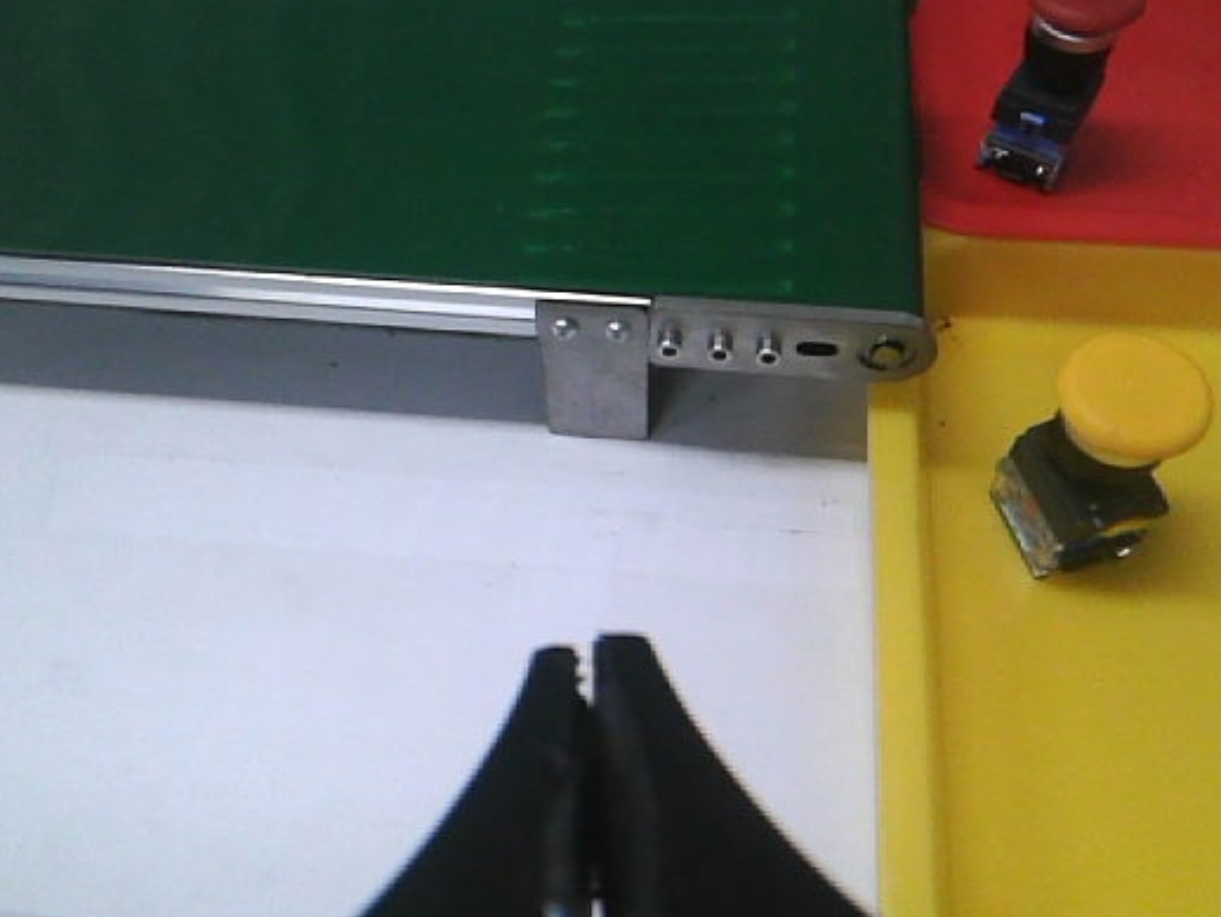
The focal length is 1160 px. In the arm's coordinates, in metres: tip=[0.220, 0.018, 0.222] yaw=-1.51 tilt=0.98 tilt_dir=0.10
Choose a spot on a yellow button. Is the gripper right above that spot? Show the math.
Yellow button: pixel (1134, 397)
Where the gripper would land: below the picture
Gap right in the picture ≈ 0.128 m
Gap up in the picture ≈ 0.133 m
Picture right, in the arm's axes = (cos(yaw), sin(yaw)) = (cos(-1.51), sin(-1.51)) = (0.061, -0.998)
Picture up, in the arm's axes = (-sin(yaw), cos(yaw)) = (0.998, 0.061)
Move = gap right × picture right + gap up × picture up = 0.128 × (0.061, -0.998) + 0.133 × (0.998, 0.061) = (0.141, -0.120) m
Target = tip + move = (0.220, 0.018) + (0.141, -0.120) = (0.361, -0.102) m
Distance to move = √(0.141² + (-0.120)²) = 0.185 m
Lined up (within 0.02 m)? 0.185 ≥ 0.02, so no
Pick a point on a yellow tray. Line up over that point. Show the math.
Yellow tray: pixel (1113, 736)
Where the gripper would land: below the picture
Gap right in the picture ≈ 0.129 m
Gap up in the picture ≈ 0.074 m
Picture right, in the arm's axes = (cos(yaw), sin(yaw)) = (cos(-1.51), sin(-1.51)) = (0.061, -0.998)
Picture up, in the arm's axes = (-sin(yaw), cos(yaw)) = (0.998, 0.061)
Move = gap right × picture right + gap up × picture up = 0.129 × (0.061, -0.998) + 0.074 × (0.998, 0.061) = (0.082, -0.124) m
Target = tip + move = (0.220, 0.018) + (0.082, -0.124) = (0.302, -0.106) m
Distance to move = √(0.082² + (-0.124)²) = 0.149 m
Already lined up (within 0.02 m)? 0.149 ≥ 0.02, so no
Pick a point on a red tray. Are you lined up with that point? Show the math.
Red tray: pixel (1208, 147)
Where the gripper would land: below the picture
Gap right in the picture ≈ 0.223 m
Gap up in the picture ≈ 0.301 m
Picture right, in the arm's axes = (cos(yaw), sin(yaw)) = (cos(-1.51), sin(-1.51)) = (0.061, -0.998)
Picture up, in the arm's axes = (-sin(yaw), cos(yaw)) = (0.998, 0.061)
Move = gap right × picture right + gap up × picture up = 0.223 × (0.061, -0.998) + 0.301 × (0.998, 0.061) = (0.314, -0.204) m
Target = tip + move = (0.220, 0.018) + (0.314, -0.204) = (0.534, -0.186) m
Distance to move = √(0.314² + (-0.204)²) = 0.374 m
Lined up (within 0.02 m)? 0.374 ≥ 0.02, so no
